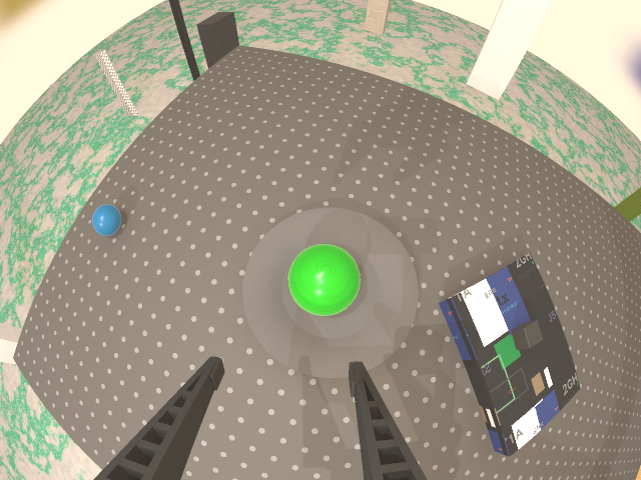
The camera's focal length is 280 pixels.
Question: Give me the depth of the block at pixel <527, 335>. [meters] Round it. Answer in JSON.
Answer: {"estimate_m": 0.22}

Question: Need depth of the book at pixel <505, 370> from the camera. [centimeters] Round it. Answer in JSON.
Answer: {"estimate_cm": 23}

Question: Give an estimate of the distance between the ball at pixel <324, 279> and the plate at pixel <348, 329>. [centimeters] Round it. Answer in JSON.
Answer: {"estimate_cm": 8}

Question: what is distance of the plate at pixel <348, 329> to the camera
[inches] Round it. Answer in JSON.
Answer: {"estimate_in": 11}

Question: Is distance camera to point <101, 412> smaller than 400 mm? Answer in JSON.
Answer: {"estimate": true}

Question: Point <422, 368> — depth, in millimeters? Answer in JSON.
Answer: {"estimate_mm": 259}

